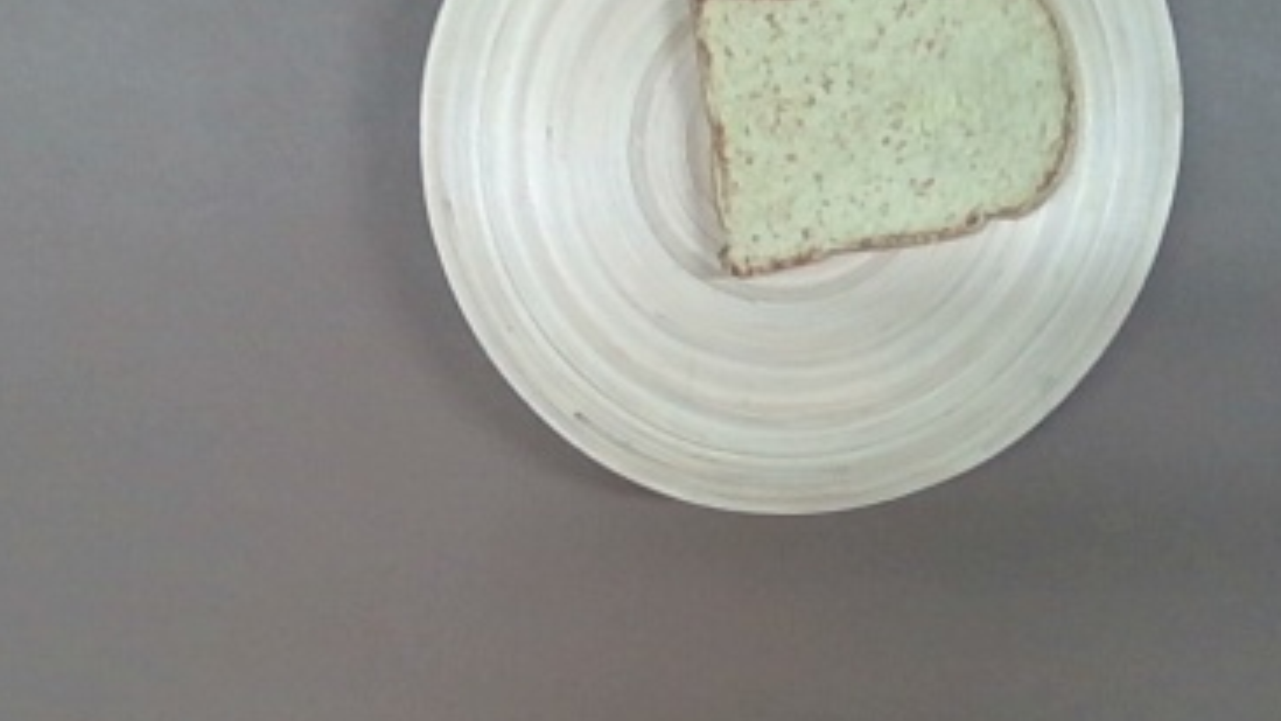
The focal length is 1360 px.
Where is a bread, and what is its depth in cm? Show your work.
Location: (880, 117)
Endpoints: (712, 137), (1072, 81)
Span in pixels = √((1072 - 712)² + (137 - 81)²) = 364 px
Real span ≈ 14.1 cm
Distance = focal length × real span / span in pixels = 1360 × 14.1 / 364 = 52.7 cm
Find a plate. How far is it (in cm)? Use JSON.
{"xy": [586, 264], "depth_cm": 56.9}
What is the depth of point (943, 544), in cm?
61.1
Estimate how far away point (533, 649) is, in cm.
62.3
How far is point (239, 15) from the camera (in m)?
0.57
